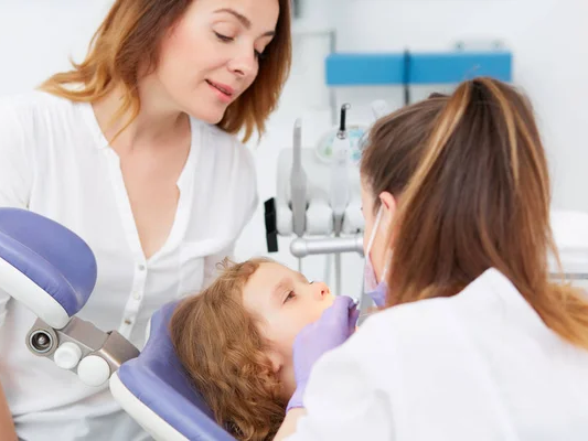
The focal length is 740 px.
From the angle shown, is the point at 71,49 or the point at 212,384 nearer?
the point at 212,384

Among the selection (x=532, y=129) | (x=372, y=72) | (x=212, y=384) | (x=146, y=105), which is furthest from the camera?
(x=372, y=72)

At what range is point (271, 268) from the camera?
1485 mm

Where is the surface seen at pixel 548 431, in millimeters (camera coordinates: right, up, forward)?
(293, -243, 861)

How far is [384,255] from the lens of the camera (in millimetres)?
1109

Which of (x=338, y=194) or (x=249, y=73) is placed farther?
(x=338, y=194)

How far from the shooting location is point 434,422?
2.80 ft

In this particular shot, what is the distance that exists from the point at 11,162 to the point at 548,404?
110 centimetres

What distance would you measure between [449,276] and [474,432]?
0.23 m

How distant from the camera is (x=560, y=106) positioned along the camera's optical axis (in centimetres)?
272

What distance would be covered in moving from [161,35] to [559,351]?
102 cm

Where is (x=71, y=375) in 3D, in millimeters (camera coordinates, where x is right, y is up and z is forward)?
(-479, -333, 1594)

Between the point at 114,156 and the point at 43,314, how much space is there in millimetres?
525

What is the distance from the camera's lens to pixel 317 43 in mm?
2775

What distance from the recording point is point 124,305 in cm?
163

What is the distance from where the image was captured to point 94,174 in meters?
1.61

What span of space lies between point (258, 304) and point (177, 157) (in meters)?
0.50

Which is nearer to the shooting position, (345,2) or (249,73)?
(249,73)

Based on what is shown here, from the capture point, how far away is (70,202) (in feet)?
5.17

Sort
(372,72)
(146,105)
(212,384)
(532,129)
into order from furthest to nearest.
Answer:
(372,72)
(146,105)
(212,384)
(532,129)

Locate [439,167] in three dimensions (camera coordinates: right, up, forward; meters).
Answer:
(0.19, 0.07, 0.98)

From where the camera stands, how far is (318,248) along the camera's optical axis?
1.82 m

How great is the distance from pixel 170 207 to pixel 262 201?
1.42 metres
